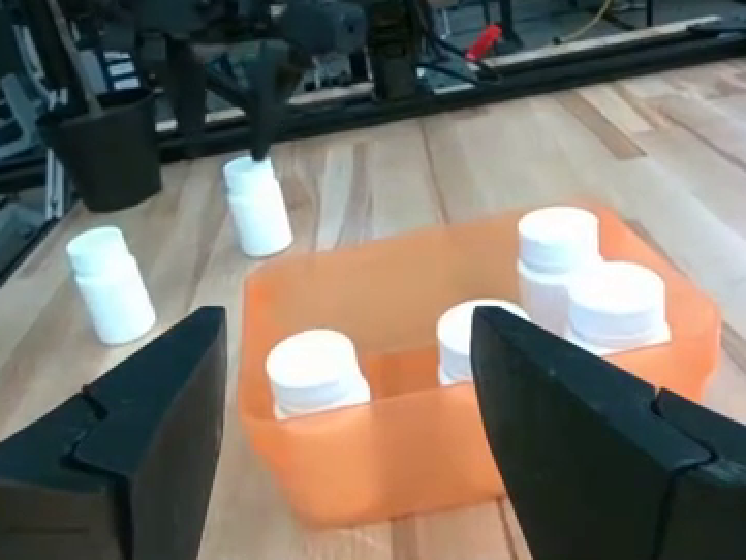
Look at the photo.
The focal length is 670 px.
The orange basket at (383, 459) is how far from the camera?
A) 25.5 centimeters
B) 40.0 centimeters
A

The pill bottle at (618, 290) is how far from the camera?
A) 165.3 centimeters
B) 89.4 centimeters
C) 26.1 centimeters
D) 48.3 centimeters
C

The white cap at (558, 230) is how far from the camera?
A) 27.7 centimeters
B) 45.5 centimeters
A

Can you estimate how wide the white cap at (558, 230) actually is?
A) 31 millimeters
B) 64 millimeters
A

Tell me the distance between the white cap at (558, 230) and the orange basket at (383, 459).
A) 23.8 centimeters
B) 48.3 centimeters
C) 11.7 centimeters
C

